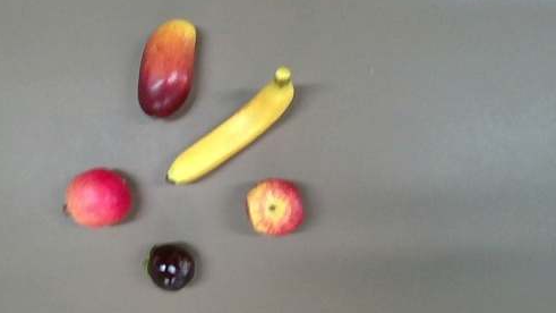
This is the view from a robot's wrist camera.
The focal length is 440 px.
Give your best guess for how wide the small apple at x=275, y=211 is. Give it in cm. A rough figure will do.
6 cm
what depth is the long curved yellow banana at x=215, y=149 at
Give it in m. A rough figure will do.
0.53 m
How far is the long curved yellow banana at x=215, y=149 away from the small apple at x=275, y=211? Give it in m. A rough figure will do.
0.11 m
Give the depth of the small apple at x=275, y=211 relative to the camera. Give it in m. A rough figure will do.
0.51 m
